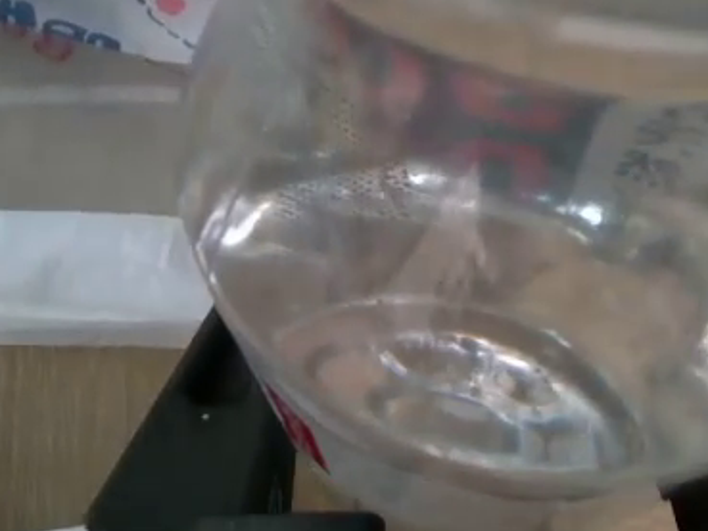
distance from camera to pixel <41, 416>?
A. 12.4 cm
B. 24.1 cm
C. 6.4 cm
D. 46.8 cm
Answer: B.
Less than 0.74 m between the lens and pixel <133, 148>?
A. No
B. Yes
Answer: B.
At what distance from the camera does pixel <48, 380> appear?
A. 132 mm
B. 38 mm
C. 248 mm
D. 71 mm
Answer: C.
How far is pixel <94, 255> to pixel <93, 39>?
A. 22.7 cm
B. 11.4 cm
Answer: B.
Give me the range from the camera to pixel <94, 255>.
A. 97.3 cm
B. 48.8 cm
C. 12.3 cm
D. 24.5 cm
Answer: D.
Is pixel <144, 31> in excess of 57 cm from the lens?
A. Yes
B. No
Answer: B.
